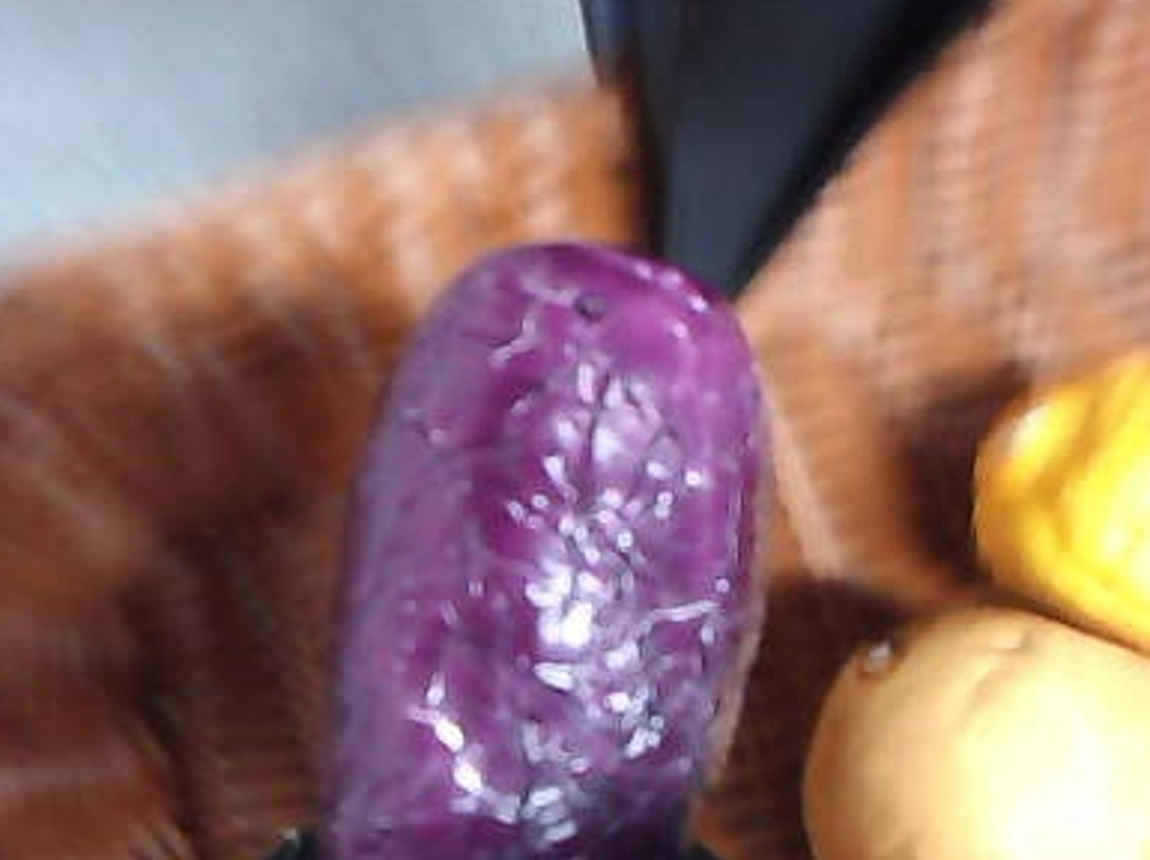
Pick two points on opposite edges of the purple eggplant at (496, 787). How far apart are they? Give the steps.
True size ≈ 2.9 cm
Opposite edges: (328, 769), (688, 808)
Size in the image = √((688 - 328)² + (808 - 769)²) = 362 px
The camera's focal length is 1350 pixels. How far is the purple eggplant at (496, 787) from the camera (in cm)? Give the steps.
Distance = focal length · true size / size in the image = 1350 · 2.9 / 362 = 10.8 cm
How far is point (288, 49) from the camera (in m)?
0.327
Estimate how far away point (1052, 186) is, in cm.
24.2
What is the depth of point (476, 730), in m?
0.101
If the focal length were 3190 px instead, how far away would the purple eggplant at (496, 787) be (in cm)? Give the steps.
Distance = focal length · true size / size in the image = 3190 · 2.9 / 362 = 25.6 cm
